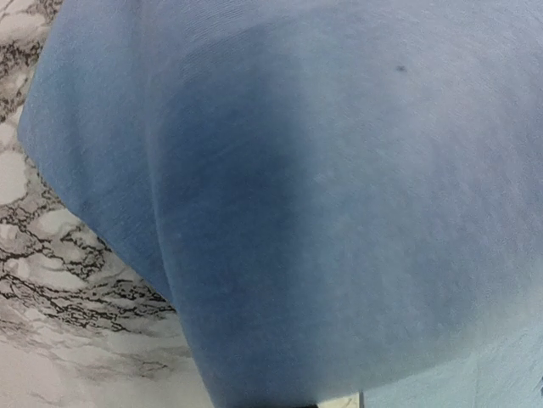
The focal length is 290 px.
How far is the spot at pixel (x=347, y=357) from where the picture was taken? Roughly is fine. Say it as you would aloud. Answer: five inches
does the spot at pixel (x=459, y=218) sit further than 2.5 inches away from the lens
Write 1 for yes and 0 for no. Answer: 1
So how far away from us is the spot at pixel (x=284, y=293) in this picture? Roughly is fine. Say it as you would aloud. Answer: four inches
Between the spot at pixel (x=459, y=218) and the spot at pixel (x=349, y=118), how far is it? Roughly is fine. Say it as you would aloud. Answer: three inches
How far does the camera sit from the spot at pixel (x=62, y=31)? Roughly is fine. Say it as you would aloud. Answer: three inches
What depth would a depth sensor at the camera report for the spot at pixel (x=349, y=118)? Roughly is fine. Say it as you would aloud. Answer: four inches
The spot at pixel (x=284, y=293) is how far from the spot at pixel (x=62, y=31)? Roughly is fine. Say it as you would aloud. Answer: six inches
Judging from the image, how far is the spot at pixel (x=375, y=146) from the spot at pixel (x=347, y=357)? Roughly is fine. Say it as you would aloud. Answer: four inches
